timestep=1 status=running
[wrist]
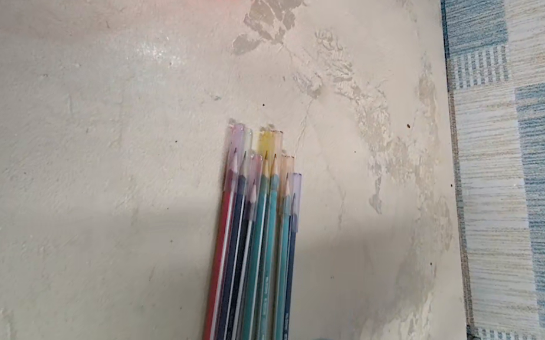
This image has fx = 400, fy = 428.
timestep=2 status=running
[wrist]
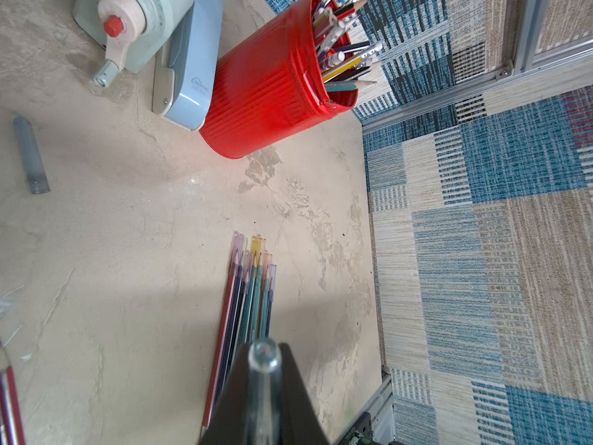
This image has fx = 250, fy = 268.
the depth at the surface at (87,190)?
170 millimetres
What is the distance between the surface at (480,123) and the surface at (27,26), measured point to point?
860 millimetres
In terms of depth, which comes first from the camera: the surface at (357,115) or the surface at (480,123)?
The surface at (480,123)
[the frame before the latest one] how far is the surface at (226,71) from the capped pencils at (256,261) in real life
129 millimetres
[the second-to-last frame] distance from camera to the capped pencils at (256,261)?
288 millimetres
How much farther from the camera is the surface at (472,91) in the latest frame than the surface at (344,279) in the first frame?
325 millimetres
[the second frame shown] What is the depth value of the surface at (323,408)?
418 millimetres
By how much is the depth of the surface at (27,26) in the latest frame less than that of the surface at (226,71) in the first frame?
137 millimetres
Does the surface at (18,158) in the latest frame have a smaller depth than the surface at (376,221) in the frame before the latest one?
Yes
